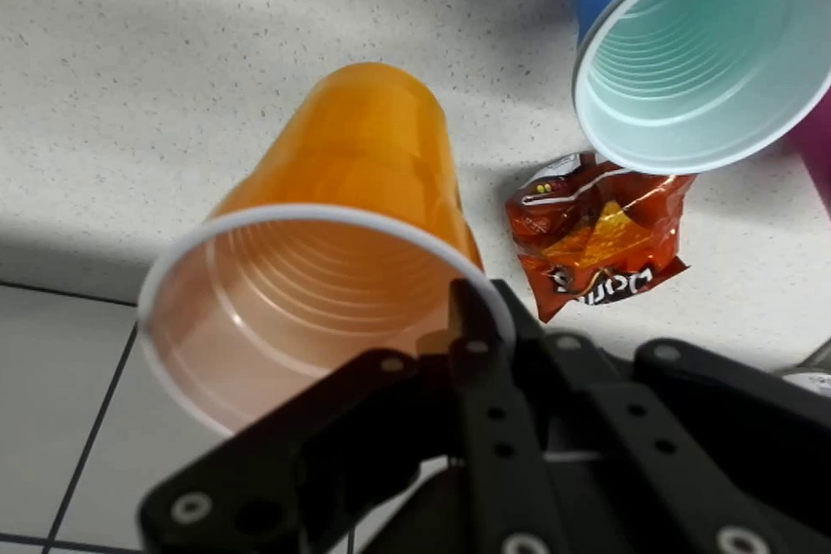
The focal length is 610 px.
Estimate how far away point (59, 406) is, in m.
0.482
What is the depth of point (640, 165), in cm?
25.6
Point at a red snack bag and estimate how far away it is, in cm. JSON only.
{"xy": [601, 228], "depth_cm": 36.7}
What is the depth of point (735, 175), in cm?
39.8
